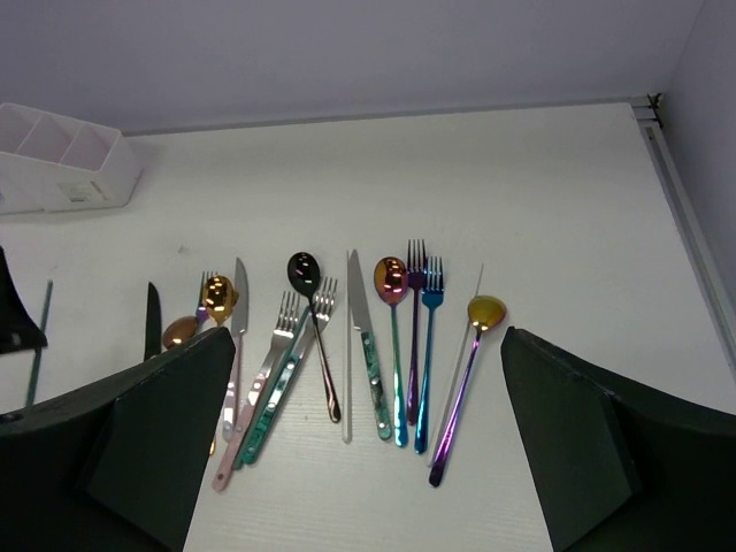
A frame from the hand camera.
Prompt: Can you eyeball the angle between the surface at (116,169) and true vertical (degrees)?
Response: 2°

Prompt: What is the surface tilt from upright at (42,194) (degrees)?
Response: 3°

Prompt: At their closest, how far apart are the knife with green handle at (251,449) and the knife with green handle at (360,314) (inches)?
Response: 1.8in

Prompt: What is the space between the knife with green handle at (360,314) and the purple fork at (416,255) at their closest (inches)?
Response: 0.7in

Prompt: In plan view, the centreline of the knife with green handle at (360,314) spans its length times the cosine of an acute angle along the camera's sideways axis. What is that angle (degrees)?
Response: 81°

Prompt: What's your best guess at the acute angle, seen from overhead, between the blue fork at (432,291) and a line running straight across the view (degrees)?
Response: 84°

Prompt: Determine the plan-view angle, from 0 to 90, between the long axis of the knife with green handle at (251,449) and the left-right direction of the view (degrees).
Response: 69°

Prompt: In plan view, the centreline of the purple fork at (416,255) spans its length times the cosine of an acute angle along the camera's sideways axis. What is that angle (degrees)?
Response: 87°

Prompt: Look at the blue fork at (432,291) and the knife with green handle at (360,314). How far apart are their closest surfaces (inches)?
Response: 0.9in

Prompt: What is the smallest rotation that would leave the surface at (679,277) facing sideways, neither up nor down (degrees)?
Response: 90°

